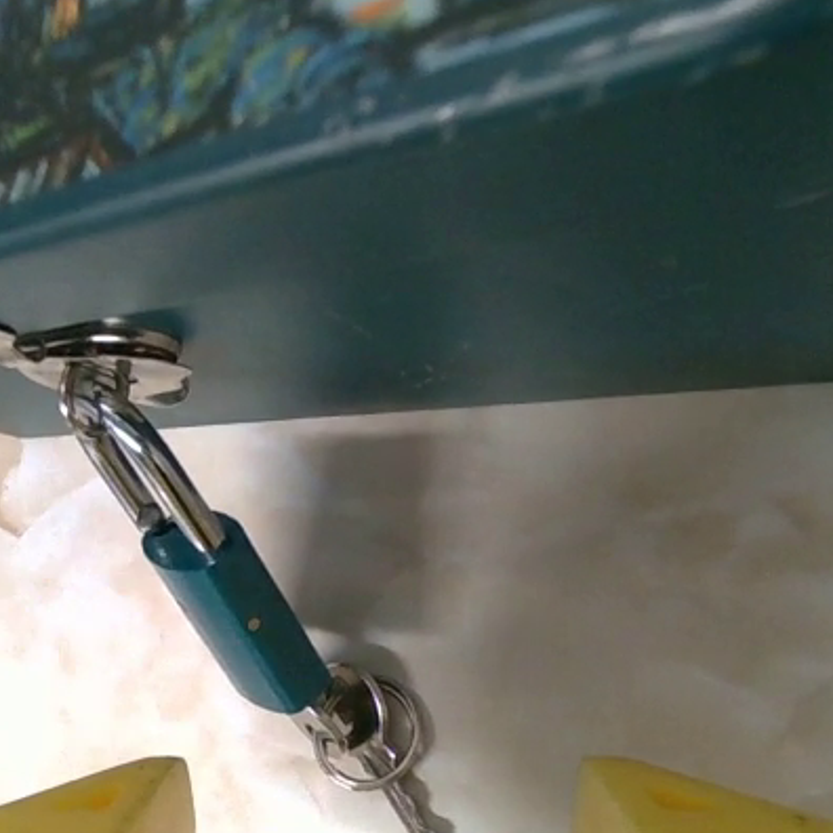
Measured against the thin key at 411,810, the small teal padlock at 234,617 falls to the left in the image.
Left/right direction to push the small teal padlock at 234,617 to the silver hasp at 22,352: left.
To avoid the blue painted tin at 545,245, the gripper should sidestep left.
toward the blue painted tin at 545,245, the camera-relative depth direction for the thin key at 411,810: closer
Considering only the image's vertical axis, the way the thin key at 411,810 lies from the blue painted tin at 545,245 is down.
